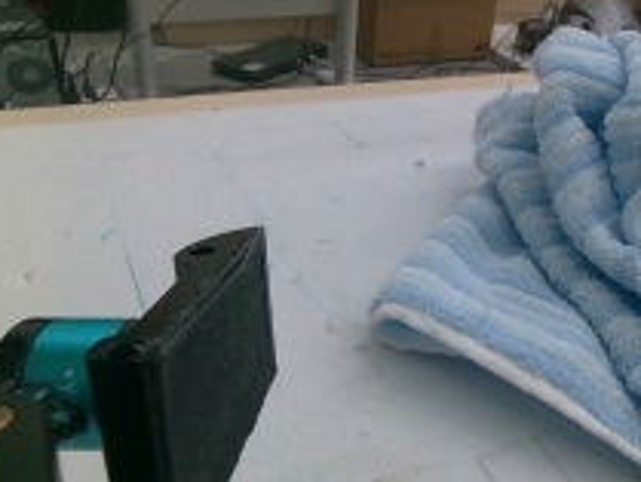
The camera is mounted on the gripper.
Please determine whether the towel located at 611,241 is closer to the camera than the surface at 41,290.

yep

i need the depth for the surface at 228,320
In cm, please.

8.9

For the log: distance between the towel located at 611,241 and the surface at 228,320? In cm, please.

16.3

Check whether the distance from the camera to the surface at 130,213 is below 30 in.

yep

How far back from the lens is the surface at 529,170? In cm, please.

24.7

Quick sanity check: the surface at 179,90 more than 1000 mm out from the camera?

yep

